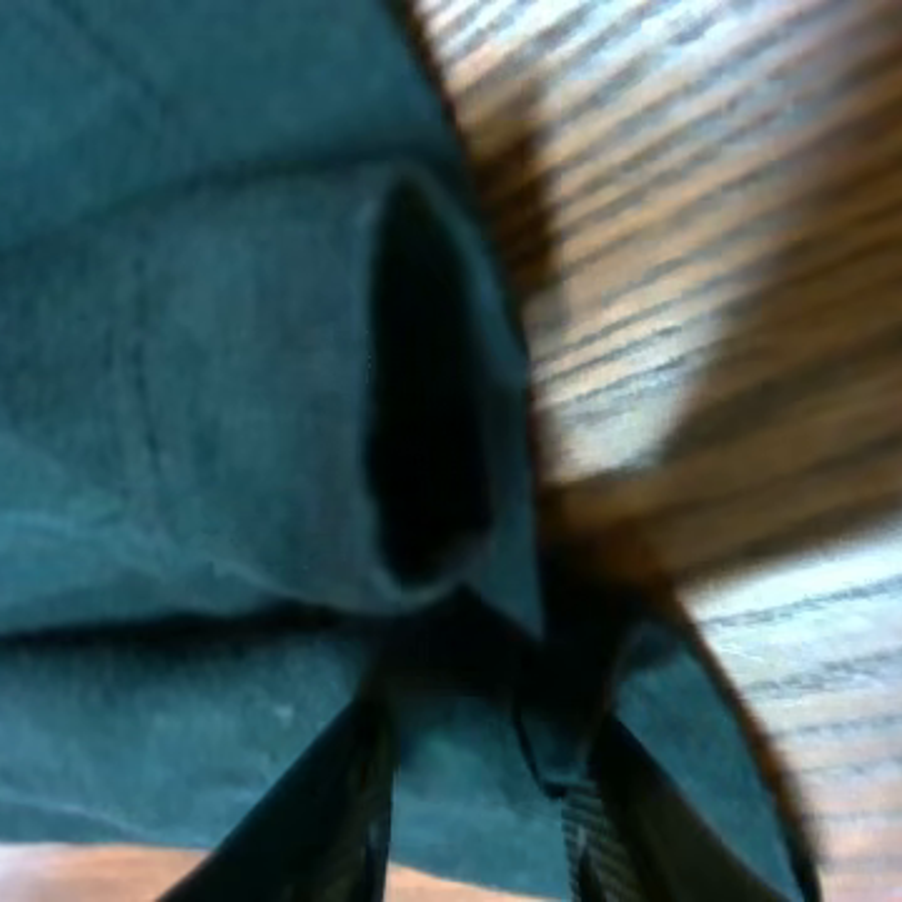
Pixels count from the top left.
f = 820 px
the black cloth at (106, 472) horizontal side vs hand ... left
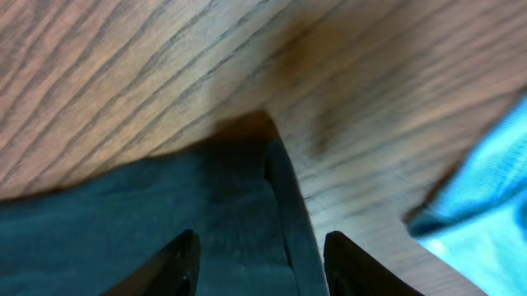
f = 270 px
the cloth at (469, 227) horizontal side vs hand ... right
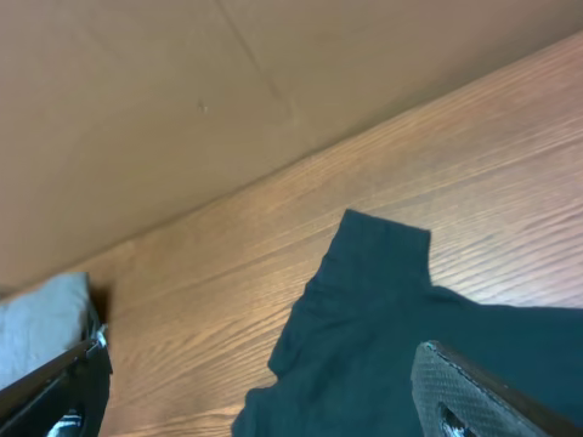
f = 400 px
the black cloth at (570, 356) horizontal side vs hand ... right
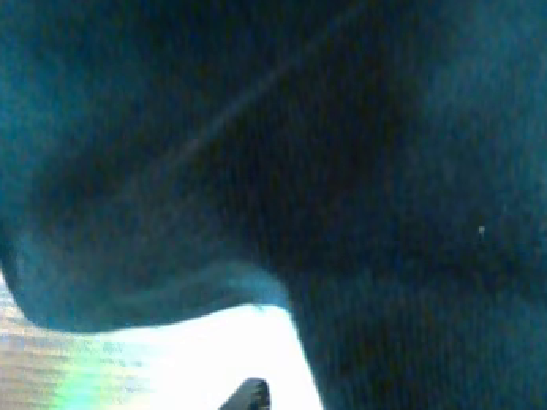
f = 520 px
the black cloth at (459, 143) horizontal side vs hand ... right
